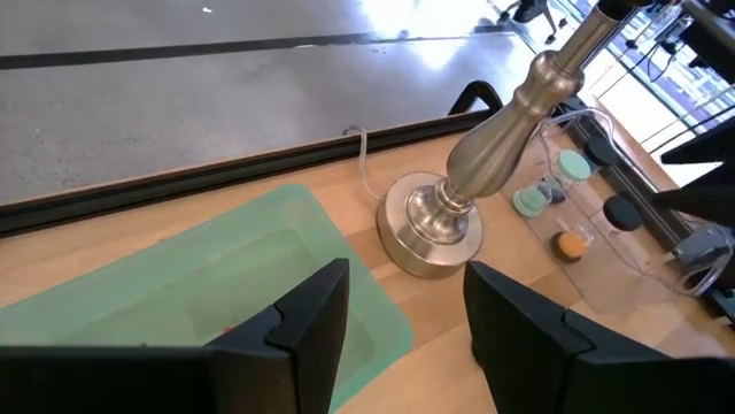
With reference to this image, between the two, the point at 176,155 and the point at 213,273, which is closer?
the point at 213,273

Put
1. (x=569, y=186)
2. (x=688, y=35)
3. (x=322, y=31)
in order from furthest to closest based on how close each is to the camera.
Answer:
(x=322, y=31) → (x=688, y=35) → (x=569, y=186)

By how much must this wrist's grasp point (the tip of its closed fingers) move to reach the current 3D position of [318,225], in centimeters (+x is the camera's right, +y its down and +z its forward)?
(-6.2, -0.4, 25.8)

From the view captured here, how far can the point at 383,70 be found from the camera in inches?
79.41

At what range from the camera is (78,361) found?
0.04 metres

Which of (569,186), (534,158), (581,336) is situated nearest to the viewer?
(581,336)

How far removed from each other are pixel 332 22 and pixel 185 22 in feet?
2.54

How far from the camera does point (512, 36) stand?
273.6 centimetres

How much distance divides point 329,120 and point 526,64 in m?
1.68

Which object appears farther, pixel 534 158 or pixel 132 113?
pixel 132 113

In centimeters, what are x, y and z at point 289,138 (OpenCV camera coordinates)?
(-33.8, -30.2, 155.5)

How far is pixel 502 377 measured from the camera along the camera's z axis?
0.263 ft

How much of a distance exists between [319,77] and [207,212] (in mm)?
1583

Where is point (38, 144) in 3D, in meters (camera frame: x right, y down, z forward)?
(-1.093, -0.219, 1.209)

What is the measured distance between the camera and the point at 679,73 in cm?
110.9

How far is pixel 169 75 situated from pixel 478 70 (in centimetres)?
174.1

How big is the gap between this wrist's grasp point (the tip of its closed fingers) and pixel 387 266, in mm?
313

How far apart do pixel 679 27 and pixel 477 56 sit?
61.51 inches

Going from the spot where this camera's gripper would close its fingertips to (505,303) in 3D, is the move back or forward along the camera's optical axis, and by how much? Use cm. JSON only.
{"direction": "back", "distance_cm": 3.2}

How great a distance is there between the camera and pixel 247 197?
1.331ft

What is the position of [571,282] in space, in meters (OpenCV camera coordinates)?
(0.267, 0.095, 0.493)

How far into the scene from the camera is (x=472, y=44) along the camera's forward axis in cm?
247.9

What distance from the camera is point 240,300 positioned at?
35.0 cm

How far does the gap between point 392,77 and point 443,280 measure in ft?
5.79

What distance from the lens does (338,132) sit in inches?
65.30

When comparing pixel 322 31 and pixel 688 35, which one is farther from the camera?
pixel 322 31

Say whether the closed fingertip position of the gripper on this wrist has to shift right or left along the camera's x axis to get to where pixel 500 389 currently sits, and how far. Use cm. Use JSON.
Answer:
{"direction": "right", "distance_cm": 1.8}
